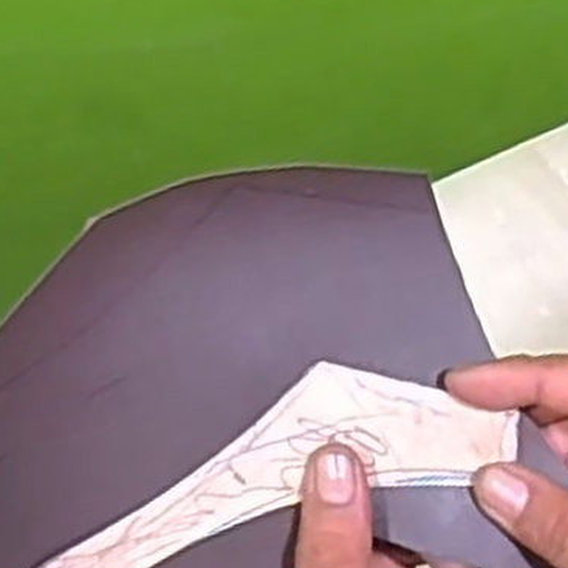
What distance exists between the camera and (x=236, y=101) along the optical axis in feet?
3.96

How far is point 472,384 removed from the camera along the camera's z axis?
340 mm

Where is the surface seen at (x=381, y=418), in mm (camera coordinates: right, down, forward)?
(30, 41, 346)

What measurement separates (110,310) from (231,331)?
1.44 inches

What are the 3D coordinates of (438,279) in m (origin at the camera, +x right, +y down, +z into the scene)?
(0.048, -0.002, 0.347)

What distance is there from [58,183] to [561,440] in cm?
104.8

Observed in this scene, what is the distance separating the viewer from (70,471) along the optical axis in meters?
0.33

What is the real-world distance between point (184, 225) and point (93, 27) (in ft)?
2.85

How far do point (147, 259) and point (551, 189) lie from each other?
0.65m

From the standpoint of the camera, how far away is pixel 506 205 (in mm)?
910

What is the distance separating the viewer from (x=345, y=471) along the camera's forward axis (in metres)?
0.34

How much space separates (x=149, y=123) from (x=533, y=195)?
499mm

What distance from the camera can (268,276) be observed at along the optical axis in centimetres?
33.7

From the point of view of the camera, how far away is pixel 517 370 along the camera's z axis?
33.6 cm

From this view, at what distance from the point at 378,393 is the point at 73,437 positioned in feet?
0.30

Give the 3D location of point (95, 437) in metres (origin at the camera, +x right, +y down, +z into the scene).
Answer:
(-0.056, 0.045, 0.333)

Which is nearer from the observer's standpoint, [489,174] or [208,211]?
[208,211]

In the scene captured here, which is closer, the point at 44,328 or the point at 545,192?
the point at 44,328

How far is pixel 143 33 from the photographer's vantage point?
3.761 ft

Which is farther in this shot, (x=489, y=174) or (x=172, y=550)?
(x=489, y=174)

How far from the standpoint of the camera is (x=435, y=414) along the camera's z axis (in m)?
0.35
